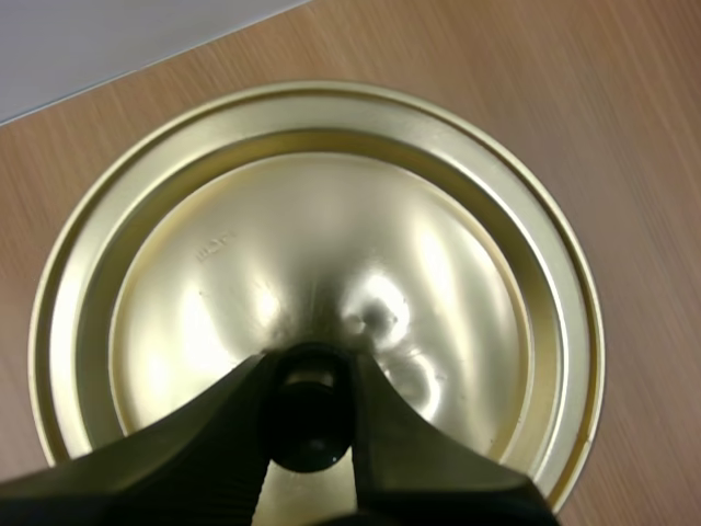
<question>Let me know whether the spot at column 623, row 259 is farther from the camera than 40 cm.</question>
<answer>No</answer>
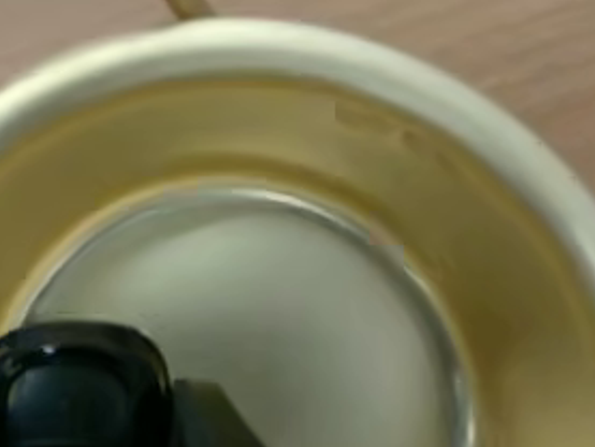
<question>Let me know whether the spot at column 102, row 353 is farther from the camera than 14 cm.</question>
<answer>No</answer>
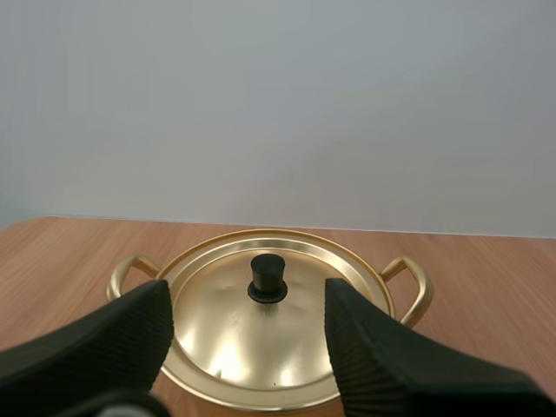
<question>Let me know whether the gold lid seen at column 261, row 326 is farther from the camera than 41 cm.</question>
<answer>No</answer>
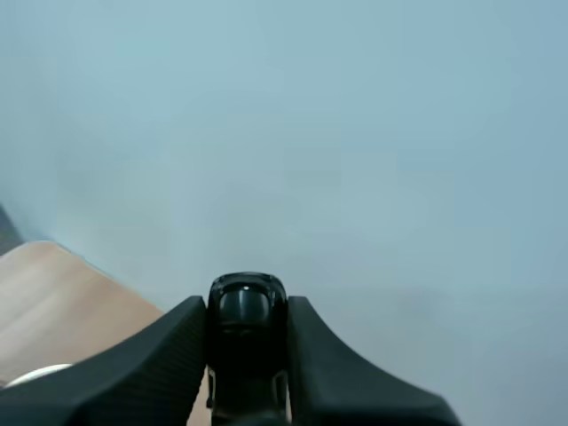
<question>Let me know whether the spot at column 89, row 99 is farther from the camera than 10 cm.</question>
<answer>Yes</answer>
